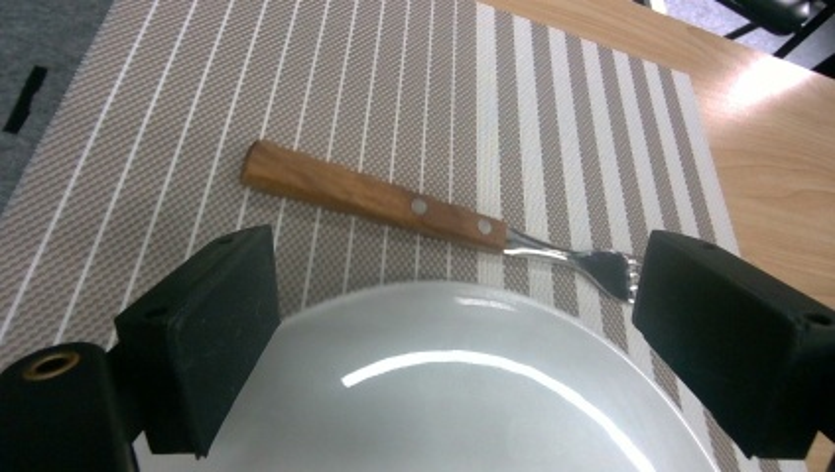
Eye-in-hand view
> Check whether the handle at (286, 172) measures more than 3 centimeters from side to side.
a) Yes
b) No
b) No
> How long is the handle at (286, 172) physically?
a) 20.1 centimeters
b) 4.7 centimeters
c) 9.7 centimeters
c) 9.7 centimeters
> What depth would a depth sensor at the camera report for the striped placemat at (511, 118)?
a) 91.0 centimeters
b) 191.2 centimeters
c) 43.4 centimeters
d) 20.6 centimeters
d) 20.6 centimeters
